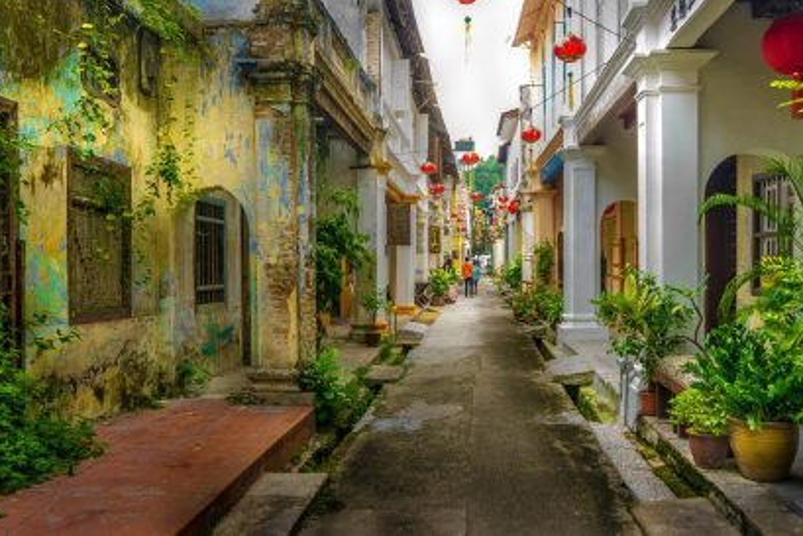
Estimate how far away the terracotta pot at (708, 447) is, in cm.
548.0
